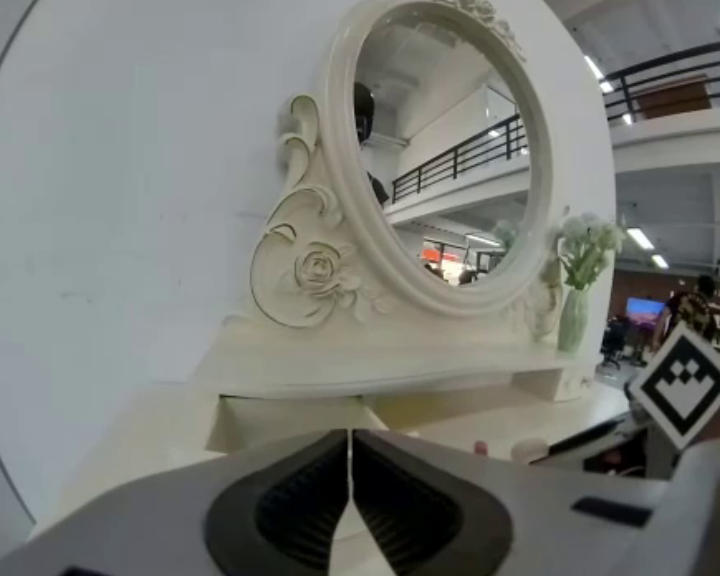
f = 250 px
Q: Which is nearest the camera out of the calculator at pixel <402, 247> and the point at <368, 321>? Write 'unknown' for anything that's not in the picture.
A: unknown
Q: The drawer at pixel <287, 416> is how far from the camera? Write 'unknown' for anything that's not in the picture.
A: 21.5 centimeters
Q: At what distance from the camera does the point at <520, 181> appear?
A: 300.5 centimeters
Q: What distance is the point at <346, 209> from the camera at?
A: 31.4 centimeters
